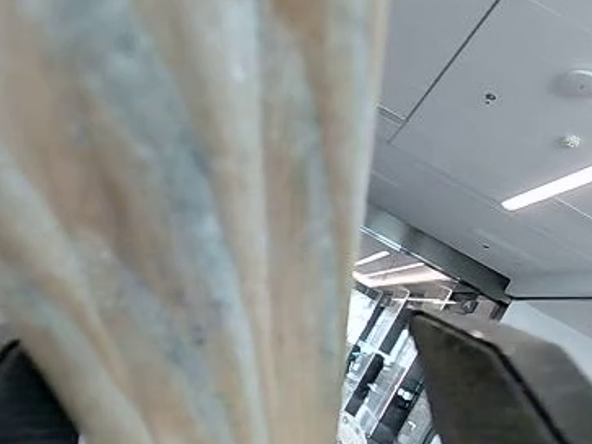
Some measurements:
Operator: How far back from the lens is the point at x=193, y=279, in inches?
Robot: Approximately 2.2 in.
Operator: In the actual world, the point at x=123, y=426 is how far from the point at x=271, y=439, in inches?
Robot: About 0.9 in apart.
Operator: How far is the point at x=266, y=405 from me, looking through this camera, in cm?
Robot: 7.3 cm from the camera.
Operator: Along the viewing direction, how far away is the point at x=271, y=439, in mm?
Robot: The camera is 77 mm from the point at x=271, y=439.
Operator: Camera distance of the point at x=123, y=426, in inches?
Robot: Roughly 2.8 in.
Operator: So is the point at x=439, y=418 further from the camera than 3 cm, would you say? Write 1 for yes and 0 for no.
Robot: 1
